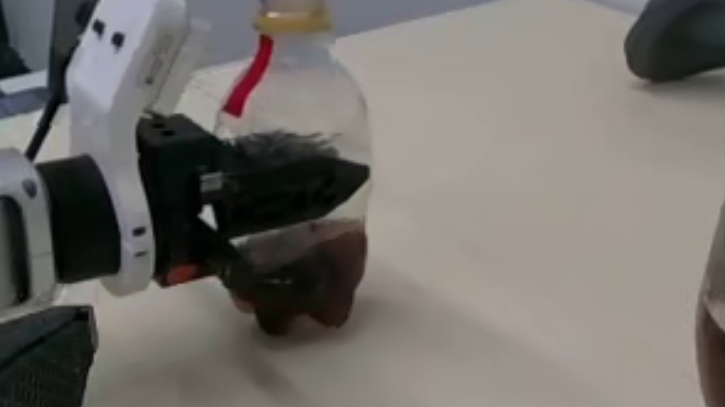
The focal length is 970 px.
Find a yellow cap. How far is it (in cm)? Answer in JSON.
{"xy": [294, 8], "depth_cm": 37.9}
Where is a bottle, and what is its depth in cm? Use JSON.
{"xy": [294, 97], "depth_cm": 38.6}
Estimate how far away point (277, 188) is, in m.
0.383
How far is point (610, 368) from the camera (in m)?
0.395
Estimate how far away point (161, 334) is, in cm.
43.1
